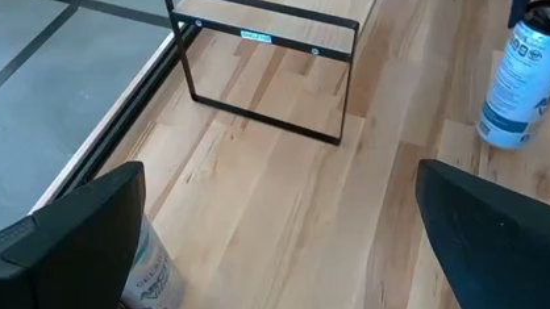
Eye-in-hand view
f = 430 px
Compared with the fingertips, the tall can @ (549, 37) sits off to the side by 249 mm right.
